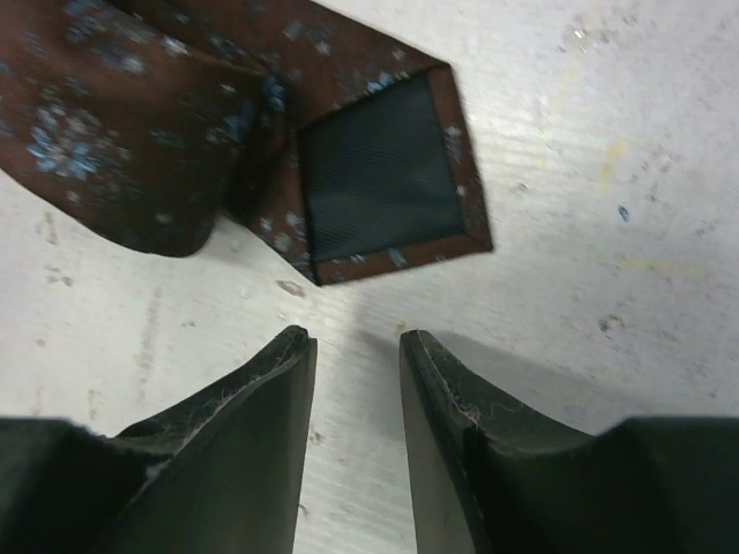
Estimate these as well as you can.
the coil at <110, 127> range from camera - 0.131 meters
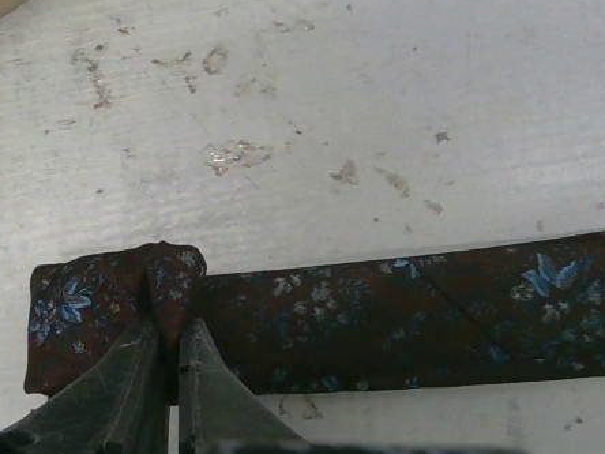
the spot at pixel <19, 243> range from camera - 0.176 meters
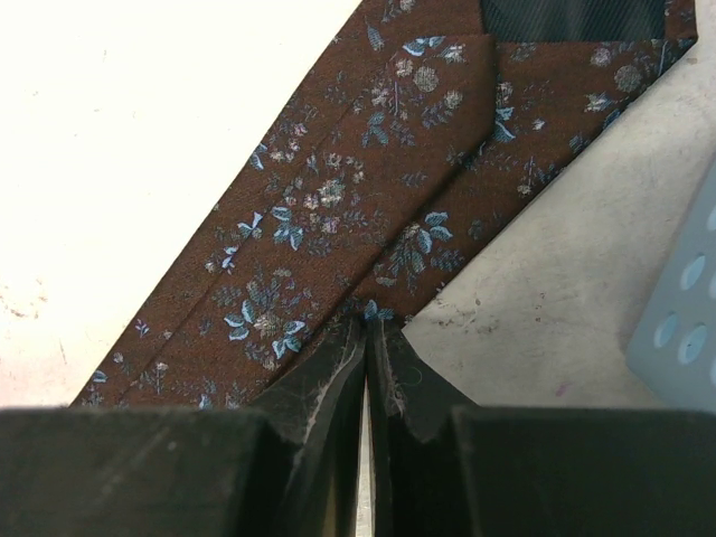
the spot at pixel <53, 234> range from camera - 0.175 meters
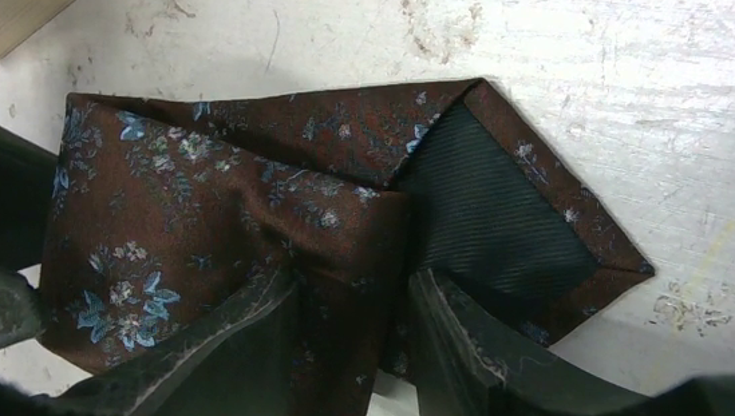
the spot at pixel <458, 329> range from camera - 0.099 meters
